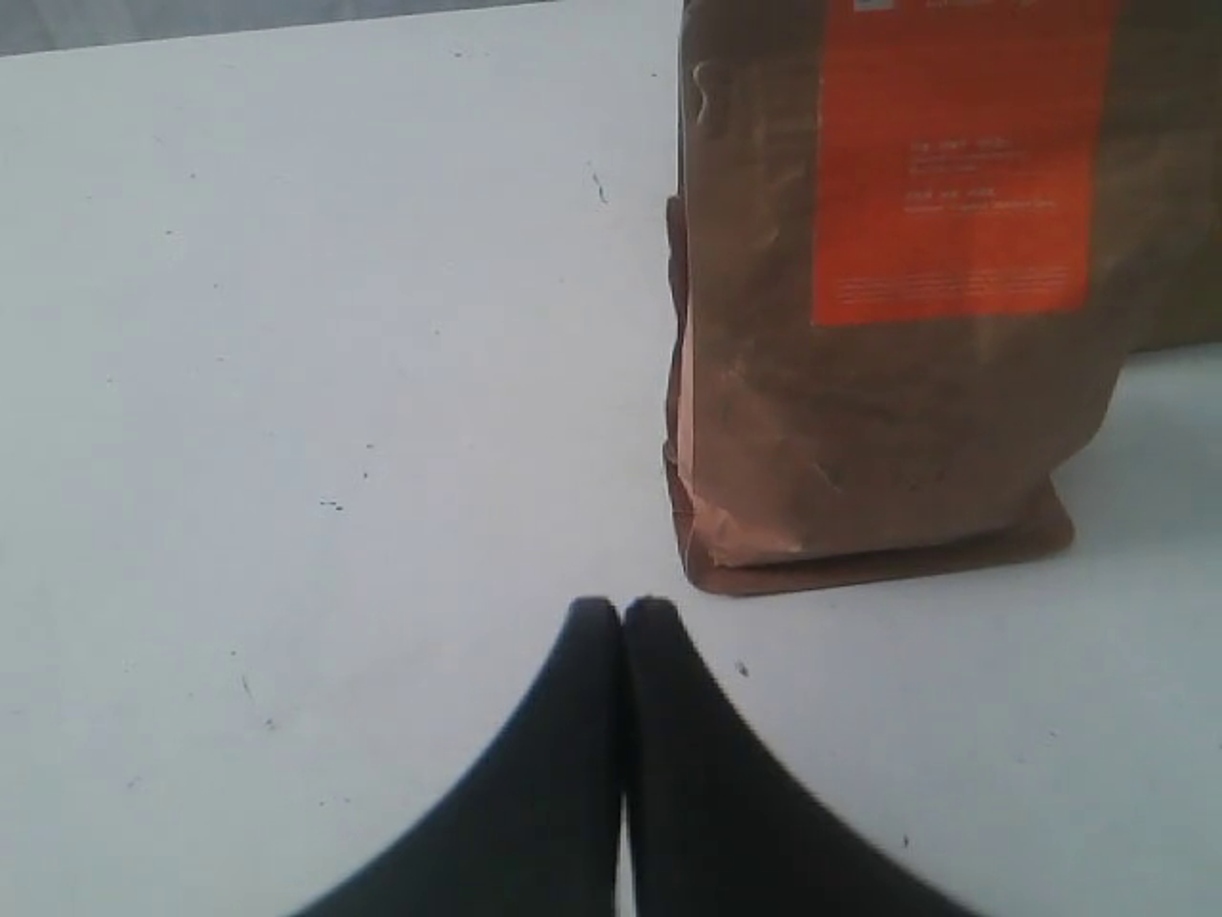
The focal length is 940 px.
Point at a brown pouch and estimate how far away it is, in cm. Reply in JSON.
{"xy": [940, 211], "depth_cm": 20.1}
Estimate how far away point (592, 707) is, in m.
0.09
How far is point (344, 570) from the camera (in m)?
0.28
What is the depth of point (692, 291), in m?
0.21
